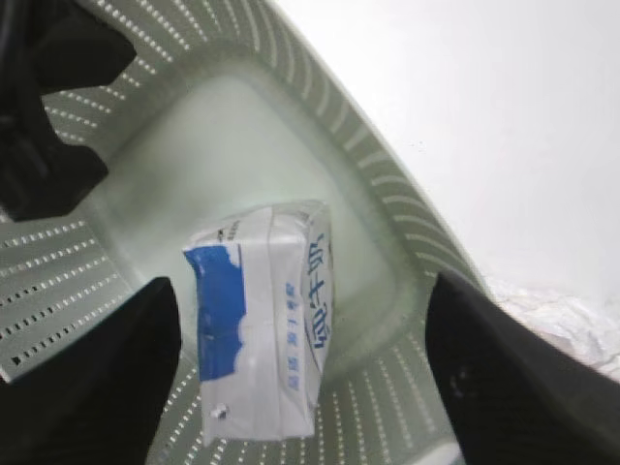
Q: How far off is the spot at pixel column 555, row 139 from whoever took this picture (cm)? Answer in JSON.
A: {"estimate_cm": 32.4}
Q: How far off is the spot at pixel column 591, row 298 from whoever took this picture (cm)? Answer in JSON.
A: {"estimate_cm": 32.4}
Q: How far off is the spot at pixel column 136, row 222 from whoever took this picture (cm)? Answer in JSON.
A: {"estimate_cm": 32.4}
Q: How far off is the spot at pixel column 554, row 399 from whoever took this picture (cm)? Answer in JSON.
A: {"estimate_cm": 6.8}
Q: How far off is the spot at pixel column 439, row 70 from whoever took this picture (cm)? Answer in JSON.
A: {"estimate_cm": 32.1}
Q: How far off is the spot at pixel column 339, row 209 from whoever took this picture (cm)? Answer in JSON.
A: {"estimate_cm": 31.8}
